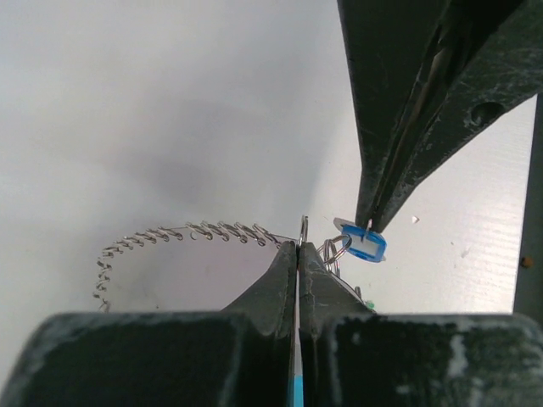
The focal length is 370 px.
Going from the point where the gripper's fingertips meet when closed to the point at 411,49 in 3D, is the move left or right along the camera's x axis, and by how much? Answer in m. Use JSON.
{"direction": "right", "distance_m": 0.020}

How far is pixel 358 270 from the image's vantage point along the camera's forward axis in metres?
0.241

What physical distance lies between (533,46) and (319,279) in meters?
0.072

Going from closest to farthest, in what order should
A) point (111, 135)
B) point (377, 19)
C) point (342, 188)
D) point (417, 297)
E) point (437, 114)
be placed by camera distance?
point (377, 19), point (437, 114), point (417, 297), point (342, 188), point (111, 135)

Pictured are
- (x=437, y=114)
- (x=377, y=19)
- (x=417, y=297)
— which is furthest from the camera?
(x=417, y=297)

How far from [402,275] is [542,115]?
0.567 feet

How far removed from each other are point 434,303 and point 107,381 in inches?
9.19

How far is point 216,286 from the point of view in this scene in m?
0.255

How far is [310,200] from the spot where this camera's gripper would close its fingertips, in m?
0.118

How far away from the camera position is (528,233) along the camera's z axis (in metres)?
0.242

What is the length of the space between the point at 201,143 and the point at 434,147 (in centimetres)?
21.9

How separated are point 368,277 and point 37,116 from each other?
1.009 feet

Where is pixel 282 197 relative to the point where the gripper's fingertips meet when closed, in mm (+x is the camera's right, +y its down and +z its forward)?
(-2, -23, 120)

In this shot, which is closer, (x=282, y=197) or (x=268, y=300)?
(x=268, y=300)

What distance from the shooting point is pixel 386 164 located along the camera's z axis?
0.388 ft

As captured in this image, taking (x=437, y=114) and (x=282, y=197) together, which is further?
(x=282, y=197)

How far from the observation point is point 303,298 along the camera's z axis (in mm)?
89

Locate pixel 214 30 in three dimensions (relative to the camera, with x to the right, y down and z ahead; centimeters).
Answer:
(-5.0, -15.5, 33.3)

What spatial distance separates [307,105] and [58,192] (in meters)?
0.208

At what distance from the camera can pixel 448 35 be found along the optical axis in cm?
7.7

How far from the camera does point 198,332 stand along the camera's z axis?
33mm

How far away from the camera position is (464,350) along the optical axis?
0.030 metres

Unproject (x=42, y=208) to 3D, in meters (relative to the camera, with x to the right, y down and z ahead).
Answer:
(-0.177, 0.004, 0.299)

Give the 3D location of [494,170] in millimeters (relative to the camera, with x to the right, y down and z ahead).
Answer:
(160, -24, 248)

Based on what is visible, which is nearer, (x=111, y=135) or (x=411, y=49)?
(x=411, y=49)

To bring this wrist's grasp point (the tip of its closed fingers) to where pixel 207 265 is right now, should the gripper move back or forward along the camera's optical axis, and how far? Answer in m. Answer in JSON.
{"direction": "forward", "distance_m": 0.112}

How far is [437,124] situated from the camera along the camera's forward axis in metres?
0.097
